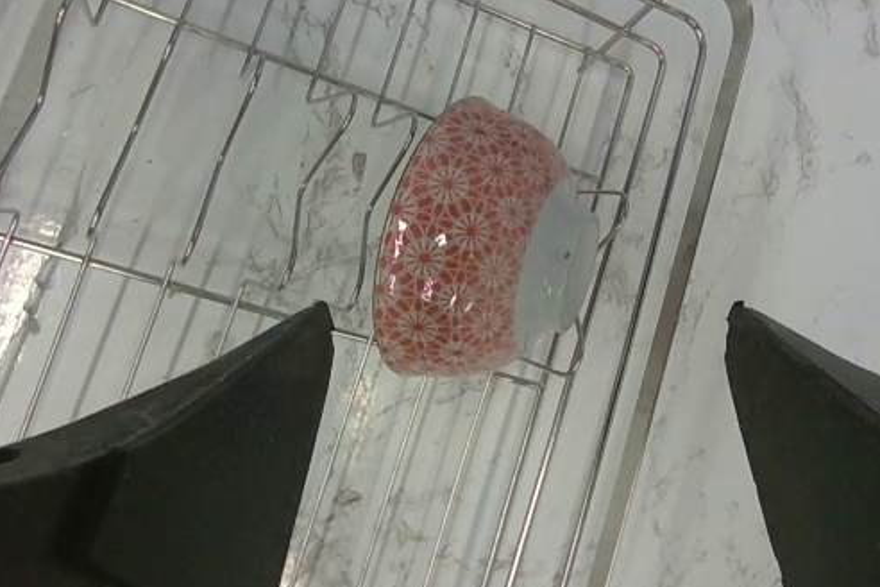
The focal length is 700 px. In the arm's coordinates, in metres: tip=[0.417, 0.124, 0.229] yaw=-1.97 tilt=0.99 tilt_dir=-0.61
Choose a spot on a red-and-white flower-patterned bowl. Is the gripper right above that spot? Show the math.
Red-and-white flower-patterned bowl: at (485, 271)
Where the gripper would land: (442, 314)
Gap right in the picture ≈ 0.013 m
Gap up in the picture ≈ 0.014 m
Picture right, in the arm's axes = (cos(yaw), sin(yaw)) = (cos(-1.97), sin(-1.97)) = (-0.389, -0.921)
Picture up, in the arm's axes = (-sin(yaw), cos(yaw)) = (0.921, -0.389)
Move = gap right · picture right + gap up · picture up = 0.013 · (-0.389, -0.921) + 0.014 · (0.921, -0.389) = (0.008, -0.017) m
Target = tip + move = (0.417, 0.124) + (0.008, -0.017) = (0.425, 0.107) m
Distance to move = √(0.008² + (-0.017)²) = 0.019 m
Lined up (within 0.02 m)? 0.019 < 0.02, so yes
